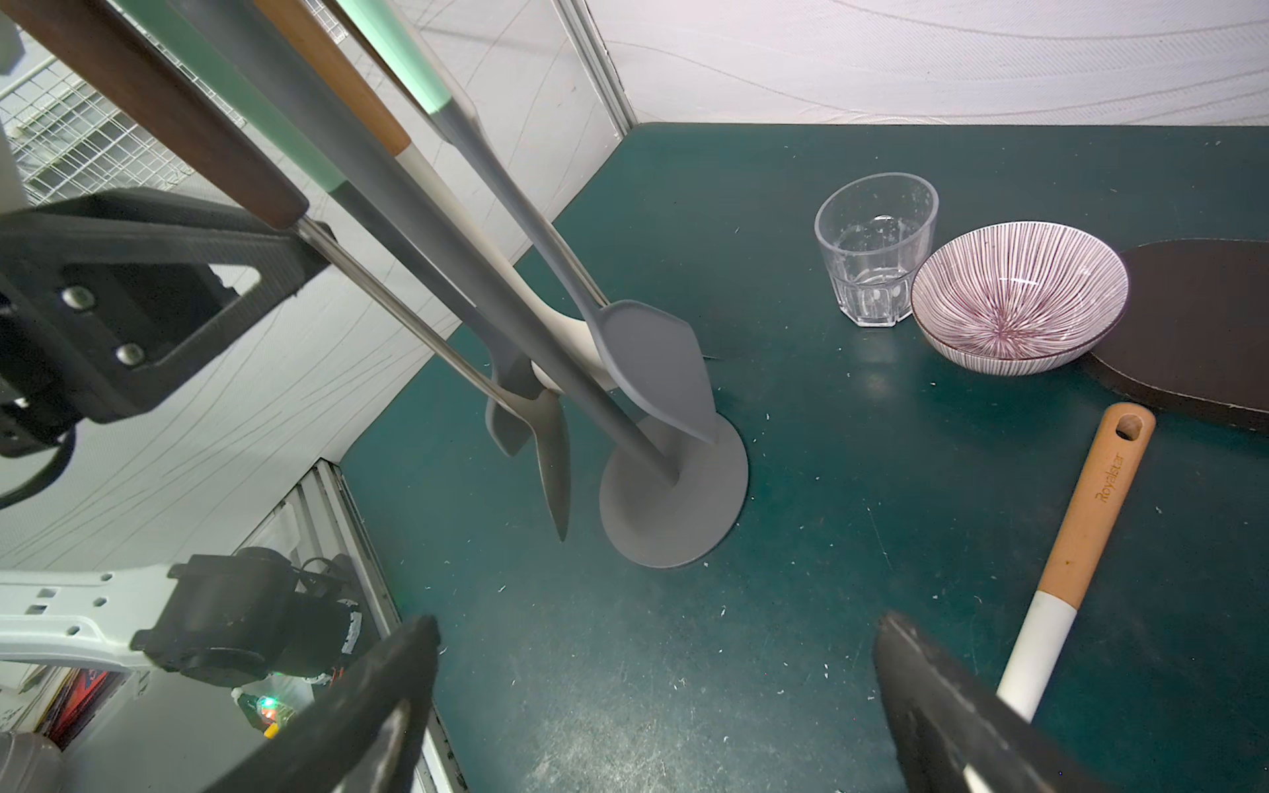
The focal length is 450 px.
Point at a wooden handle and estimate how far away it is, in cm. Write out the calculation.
Location: (1125, 431)
Endpoints: (1056, 597), (1135, 404)
Span in the image = √((1135 - 1056)² + (597 - 404)²) = 209 px
Real span ≈ 12.3 cm
Distance = focal length × real span / span in the image = 450 × 12.3 / 209 = 26.5 cm
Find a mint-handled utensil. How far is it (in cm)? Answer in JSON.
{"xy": [650, 348], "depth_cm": 30.0}
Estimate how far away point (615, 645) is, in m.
0.34
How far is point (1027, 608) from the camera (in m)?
0.25
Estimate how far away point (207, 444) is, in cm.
57.7
